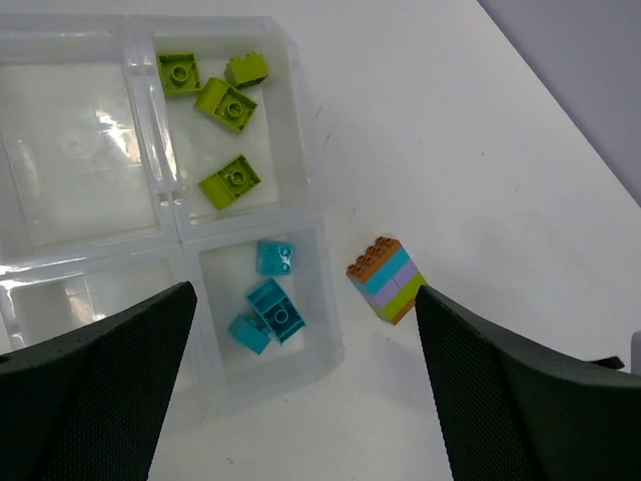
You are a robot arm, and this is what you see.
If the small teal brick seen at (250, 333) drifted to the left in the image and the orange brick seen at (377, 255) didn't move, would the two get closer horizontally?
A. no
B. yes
A.
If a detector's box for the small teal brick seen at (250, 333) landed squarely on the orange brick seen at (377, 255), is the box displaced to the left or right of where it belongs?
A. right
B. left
A.
